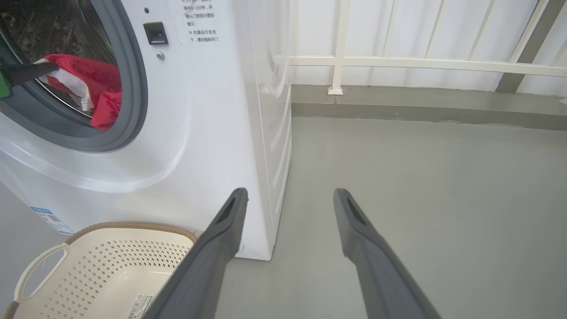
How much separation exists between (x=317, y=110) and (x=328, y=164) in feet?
1.282

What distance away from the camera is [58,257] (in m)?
0.400

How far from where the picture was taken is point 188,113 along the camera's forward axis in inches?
11.06

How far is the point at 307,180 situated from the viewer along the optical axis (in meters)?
0.738

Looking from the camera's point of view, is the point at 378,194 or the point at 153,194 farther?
the point at 378,194

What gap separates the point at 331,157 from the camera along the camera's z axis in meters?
0.839

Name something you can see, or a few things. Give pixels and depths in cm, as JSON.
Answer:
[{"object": "pale railing", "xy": [398, 64], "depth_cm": 103.9}]

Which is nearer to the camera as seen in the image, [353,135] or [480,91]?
[353,135]

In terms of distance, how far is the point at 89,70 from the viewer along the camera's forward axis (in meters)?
0.358

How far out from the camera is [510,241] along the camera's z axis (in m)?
0.535

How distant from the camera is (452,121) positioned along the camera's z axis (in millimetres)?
1004

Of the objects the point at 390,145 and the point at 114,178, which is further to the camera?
the point at 390,145

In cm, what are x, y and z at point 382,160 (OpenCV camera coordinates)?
(37.2, -6.2, 81.1)

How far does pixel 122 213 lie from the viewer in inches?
17.62

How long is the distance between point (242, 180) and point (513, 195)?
2.790ft

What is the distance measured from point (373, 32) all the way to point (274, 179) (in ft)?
3.305

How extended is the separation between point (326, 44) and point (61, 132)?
1.084 m

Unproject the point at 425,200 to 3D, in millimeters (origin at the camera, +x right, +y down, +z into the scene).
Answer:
(433, 72, 653)
